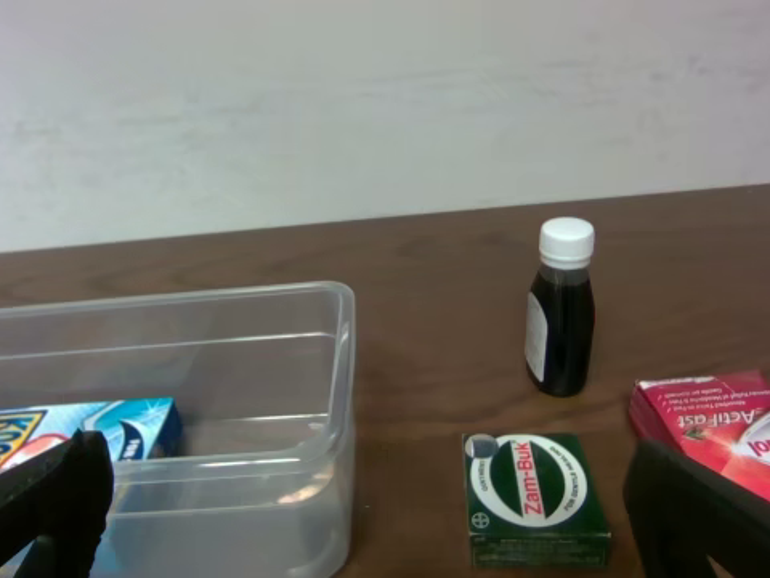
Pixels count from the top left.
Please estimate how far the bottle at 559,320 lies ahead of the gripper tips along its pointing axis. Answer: About 20.3 cm, forward only.
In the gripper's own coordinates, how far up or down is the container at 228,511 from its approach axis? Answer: The up/down move of the end effector in its own frame that lines it up with the container at 228,511 is 9.4 cm down.
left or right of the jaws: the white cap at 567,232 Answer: Going by the photo, right.
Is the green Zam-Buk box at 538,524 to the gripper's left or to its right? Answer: Right, judging by the image.
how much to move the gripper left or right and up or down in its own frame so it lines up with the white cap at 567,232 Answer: To line the gripper up with the white cap at 567,232 in its own frame, it should move 11.0 cm right and 2.1 cm down.
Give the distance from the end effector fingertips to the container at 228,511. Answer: Looks like 13.3 cm.
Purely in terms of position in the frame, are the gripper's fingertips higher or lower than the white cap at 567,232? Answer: In the frame, the gripper's fingertips appear lower than the white cap at 567,232.
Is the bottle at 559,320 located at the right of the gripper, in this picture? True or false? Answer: true
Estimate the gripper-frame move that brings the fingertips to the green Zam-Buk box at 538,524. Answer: The gripper should go 7.8 cm right, 12.6 cm down and 10.0 cm forward.
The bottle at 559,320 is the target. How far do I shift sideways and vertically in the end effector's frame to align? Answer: In the end effector's frame, pointing the fingers straight at the bottle at 559,320 calls for a shift of 11.3 cm right and 7.6 cm down.
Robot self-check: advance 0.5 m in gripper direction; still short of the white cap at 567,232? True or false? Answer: false
